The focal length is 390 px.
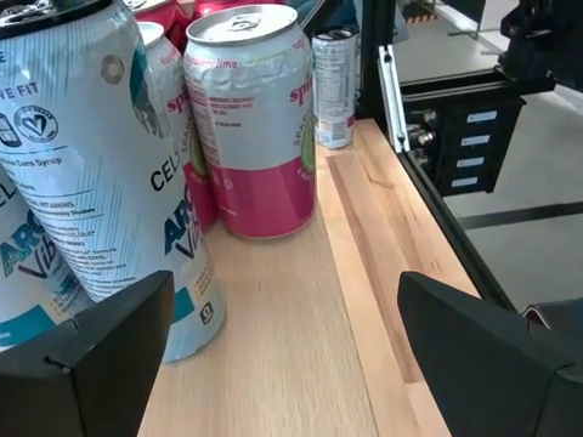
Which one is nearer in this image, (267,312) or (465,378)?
(465,378)

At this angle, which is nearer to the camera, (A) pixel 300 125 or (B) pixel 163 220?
(B) pixel 163 220

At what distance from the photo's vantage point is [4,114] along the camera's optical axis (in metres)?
0.097

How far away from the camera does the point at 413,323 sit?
101mm

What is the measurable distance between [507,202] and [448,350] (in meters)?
1.886

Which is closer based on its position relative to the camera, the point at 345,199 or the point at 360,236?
the point at 360,236

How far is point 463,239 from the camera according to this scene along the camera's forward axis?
0.438 meters

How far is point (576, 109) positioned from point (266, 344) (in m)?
2.672

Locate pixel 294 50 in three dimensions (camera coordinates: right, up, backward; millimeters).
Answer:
(1, 77, -182)

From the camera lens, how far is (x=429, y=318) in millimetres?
94

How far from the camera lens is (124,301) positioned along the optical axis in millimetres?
80

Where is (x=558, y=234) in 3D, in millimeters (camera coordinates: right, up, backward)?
(1018, -63, -1596)

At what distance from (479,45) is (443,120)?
2842mm

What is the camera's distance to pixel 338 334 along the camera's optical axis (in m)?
0.198

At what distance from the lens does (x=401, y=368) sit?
1.097ft

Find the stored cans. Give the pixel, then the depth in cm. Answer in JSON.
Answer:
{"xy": [72, 158], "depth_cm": 10.7}

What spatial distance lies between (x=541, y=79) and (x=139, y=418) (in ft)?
2.476

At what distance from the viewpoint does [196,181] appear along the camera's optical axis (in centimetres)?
23.1
